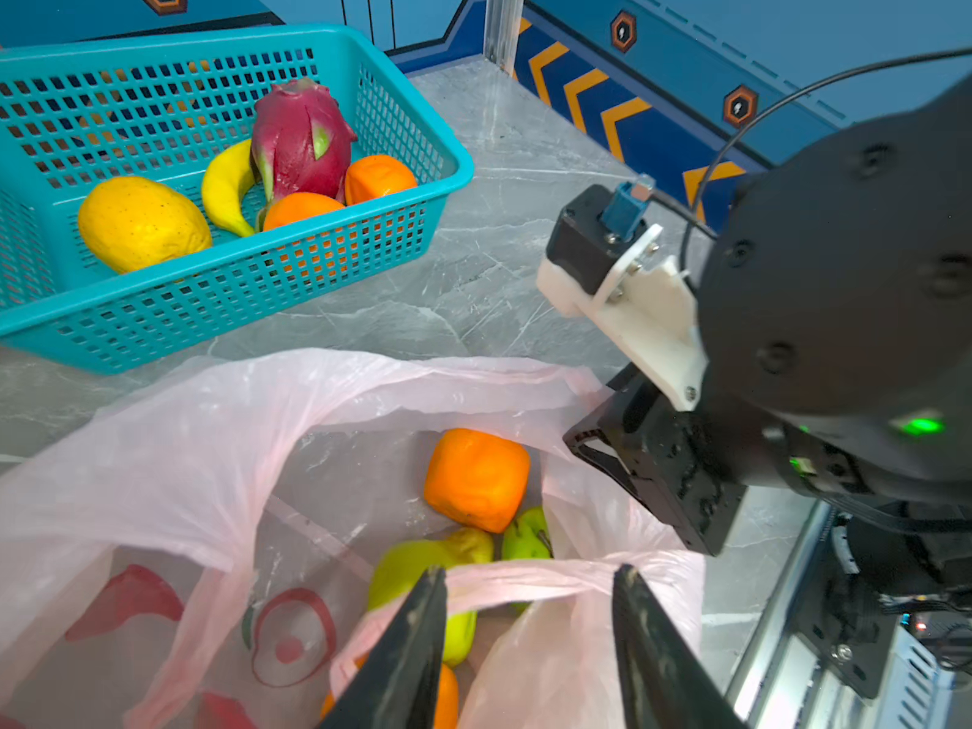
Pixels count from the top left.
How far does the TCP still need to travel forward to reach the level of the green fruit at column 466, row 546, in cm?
around 13.0 cm
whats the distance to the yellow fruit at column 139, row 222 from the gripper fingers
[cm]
around 38.8 cm
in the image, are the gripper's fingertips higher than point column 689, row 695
yes
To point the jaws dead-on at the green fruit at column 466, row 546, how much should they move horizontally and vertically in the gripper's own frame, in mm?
left 41 mm, then down 141 mm
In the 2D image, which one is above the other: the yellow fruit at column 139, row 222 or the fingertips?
the yellow fruit at column 139, row 222
